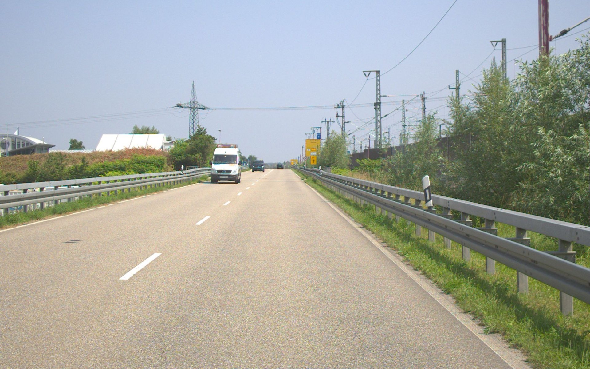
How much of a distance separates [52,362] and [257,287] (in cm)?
499

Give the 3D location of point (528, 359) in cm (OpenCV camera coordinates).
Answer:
(182, 137, 815)

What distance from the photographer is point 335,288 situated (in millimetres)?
12750

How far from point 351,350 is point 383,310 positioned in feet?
7.90

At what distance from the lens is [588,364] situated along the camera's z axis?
7.45 metres

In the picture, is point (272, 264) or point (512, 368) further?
point (272, 264)

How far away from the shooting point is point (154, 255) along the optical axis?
54.8ft

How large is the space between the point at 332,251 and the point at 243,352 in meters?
9.52

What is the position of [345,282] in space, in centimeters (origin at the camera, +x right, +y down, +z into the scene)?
(67, 128, 1341)

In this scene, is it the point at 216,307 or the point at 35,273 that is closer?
the point at 216,307

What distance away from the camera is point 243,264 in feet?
51.5

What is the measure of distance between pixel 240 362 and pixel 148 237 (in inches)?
507

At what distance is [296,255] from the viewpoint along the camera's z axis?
674 inches

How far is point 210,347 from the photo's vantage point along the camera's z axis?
8589 millimetres

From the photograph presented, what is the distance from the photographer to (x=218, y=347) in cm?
868

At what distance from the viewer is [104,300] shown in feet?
37.1

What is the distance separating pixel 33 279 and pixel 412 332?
18.8ft

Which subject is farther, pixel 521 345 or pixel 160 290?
pixel 160 290

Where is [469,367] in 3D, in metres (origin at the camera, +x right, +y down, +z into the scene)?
(1.33, 1.40, 7.96)

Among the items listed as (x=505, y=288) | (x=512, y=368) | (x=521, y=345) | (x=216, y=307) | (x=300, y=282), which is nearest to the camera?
(x=512, y=368)

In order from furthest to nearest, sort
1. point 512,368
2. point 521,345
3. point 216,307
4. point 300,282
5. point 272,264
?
point 272,264 → point 300,282 → point 216,307 → point 521,345 → point 512,368

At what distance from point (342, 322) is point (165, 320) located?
1680 mm

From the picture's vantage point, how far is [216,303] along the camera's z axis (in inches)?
443
